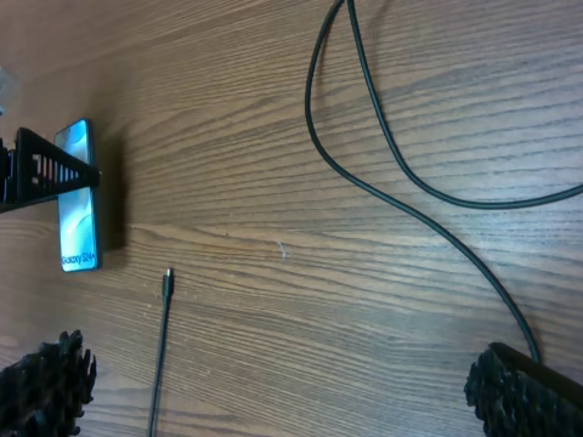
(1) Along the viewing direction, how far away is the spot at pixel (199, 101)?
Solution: 39.9 cm
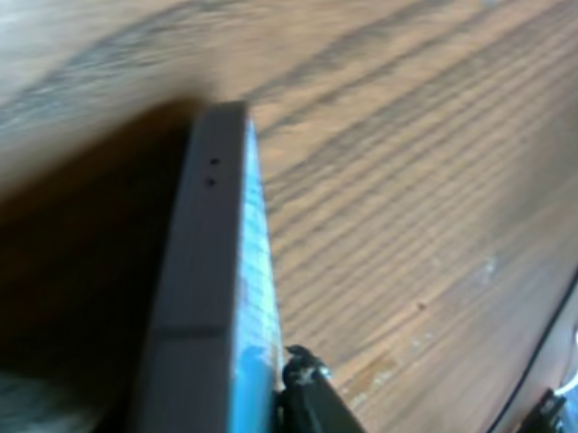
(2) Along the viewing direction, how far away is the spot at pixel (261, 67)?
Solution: 8.8 cm
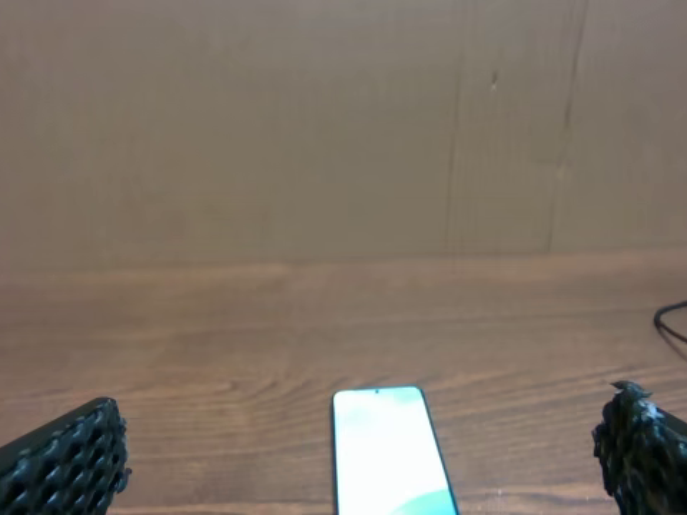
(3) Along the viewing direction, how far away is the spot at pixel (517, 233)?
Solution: 65.1 cm
